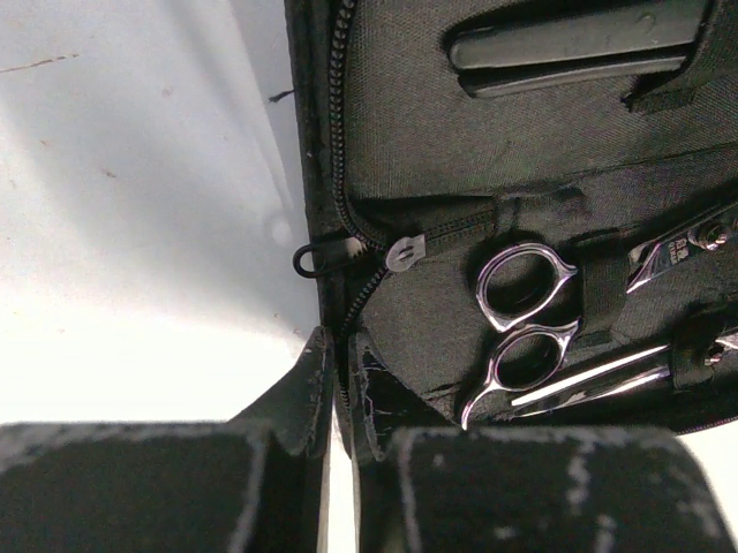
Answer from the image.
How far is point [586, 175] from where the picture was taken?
14.2 centimeters
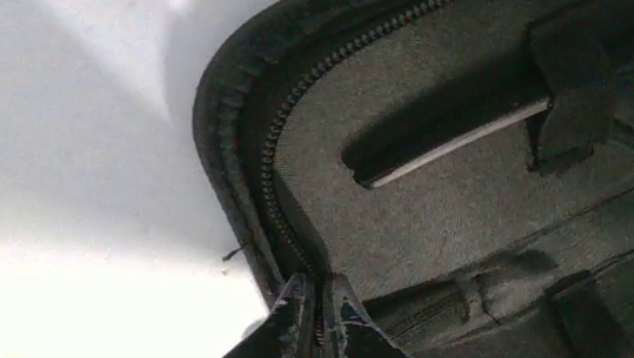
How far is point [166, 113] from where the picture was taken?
12.3 centimeters
